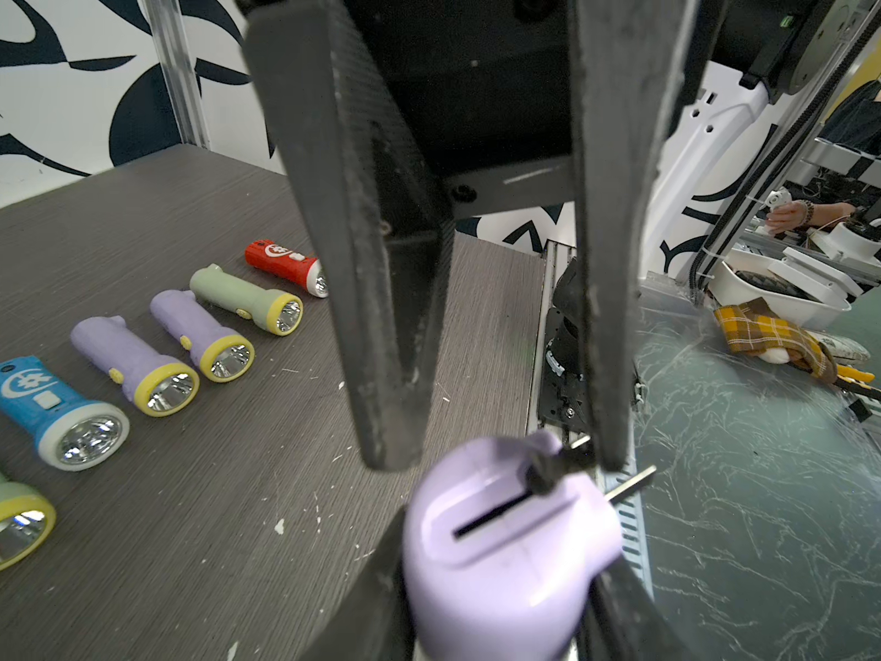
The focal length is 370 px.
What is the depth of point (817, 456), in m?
0.494
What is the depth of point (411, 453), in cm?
6.9
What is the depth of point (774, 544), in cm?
39.0
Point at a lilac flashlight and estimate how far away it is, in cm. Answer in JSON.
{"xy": [220, 350], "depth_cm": 35.2}
